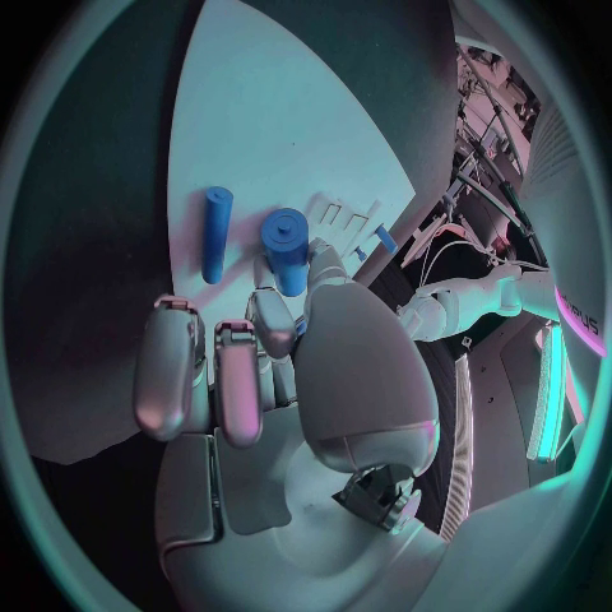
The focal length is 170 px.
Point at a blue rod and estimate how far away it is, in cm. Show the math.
Pixel: (216, 233)
Endpoints: (207, 282), (220, 187)
Apparent span = √((220 − 207)² + (282 − 187)²) = 96 px
Real span ≈ 4.8 cm
Depth = focal length × real span ÷ apparent span = 170 × 4.8 ÷ 96 = 8.5 cm
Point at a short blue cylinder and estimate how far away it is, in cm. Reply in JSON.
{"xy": [287, 244], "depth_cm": 11.0}
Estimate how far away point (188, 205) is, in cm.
7.1
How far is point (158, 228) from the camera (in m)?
0.070
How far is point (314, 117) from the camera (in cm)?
7.7
